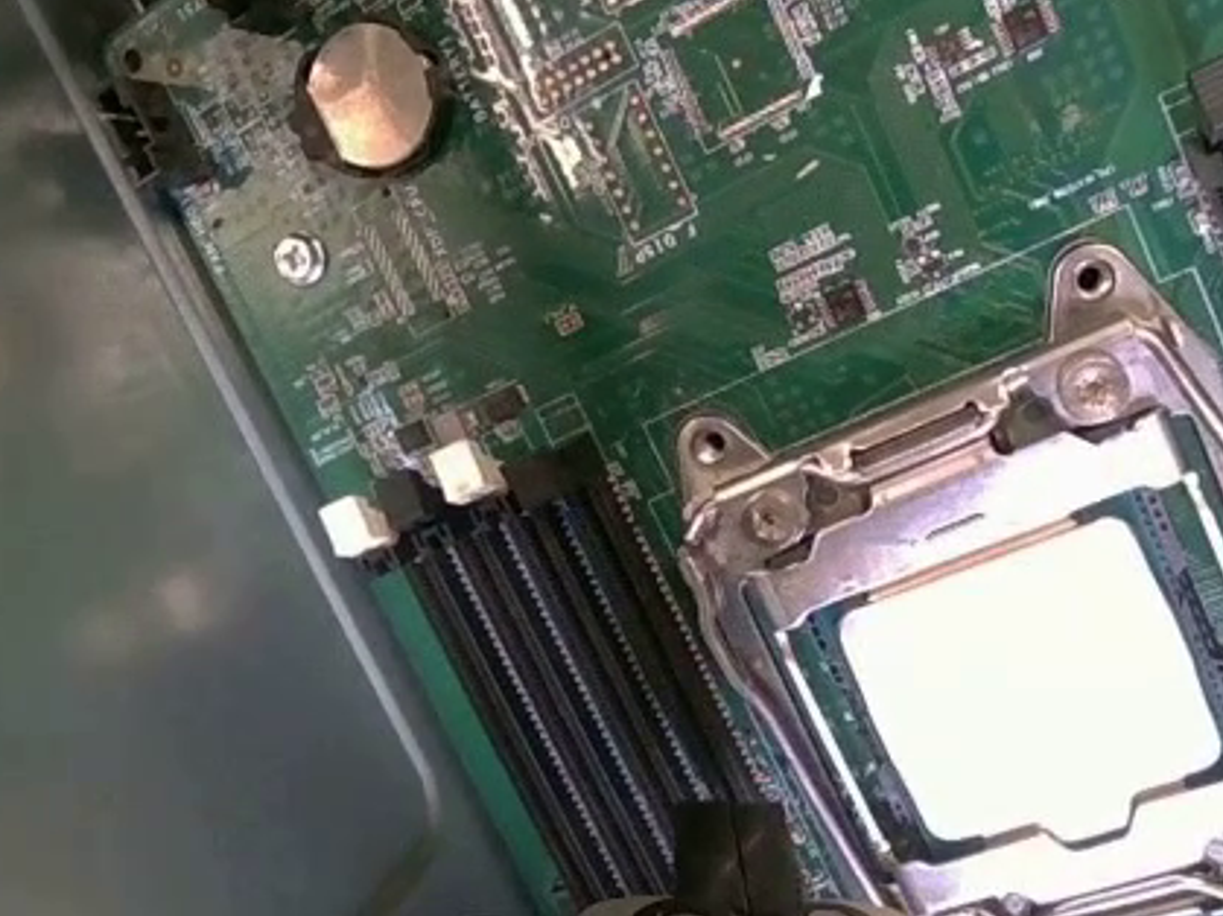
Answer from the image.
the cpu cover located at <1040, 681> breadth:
43mm
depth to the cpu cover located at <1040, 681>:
156mm
